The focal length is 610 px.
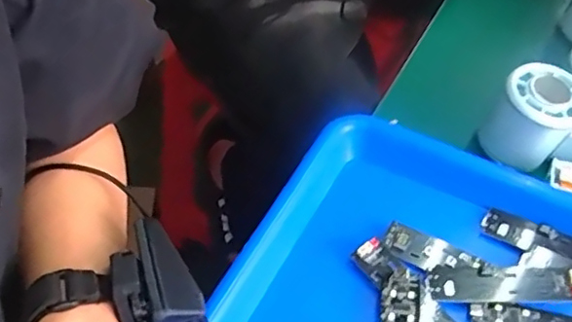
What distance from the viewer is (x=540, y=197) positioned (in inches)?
16.30

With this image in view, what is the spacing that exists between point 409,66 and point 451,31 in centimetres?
5.1

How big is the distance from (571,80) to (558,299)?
0.529 ft

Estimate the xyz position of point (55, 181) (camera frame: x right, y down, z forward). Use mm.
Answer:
(-142, 13, 369)

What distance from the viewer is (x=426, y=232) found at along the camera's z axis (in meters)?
0.408

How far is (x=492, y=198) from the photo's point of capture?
42.7 cm

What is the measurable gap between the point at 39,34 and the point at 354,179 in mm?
240

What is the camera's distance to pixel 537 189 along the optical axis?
41.5 cm

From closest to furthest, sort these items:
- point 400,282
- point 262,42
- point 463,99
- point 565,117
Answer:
point 400,282, point 565,117, point 463,99, point 262,42

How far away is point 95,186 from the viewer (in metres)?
0.379

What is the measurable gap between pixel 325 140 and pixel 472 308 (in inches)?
6.03

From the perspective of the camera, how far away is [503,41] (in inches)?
23.53

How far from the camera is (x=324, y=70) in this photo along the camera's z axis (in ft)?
2.188

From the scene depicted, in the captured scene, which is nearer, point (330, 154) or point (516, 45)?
point (330, 154)

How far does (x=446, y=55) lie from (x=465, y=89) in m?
0.038

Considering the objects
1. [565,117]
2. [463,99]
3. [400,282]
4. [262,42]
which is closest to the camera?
[400,282]

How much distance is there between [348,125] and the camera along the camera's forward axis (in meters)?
0.441

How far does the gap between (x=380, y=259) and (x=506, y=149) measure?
0.492 ft

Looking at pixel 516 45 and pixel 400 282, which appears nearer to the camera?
pixel 400 282

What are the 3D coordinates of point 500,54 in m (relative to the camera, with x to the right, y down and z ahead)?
(0.204, -0.100, 0.597)

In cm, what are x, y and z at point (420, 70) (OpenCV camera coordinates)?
(13.1, -8.8, 60.8)

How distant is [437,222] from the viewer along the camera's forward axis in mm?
419

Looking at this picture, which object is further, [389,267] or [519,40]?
[519,40]
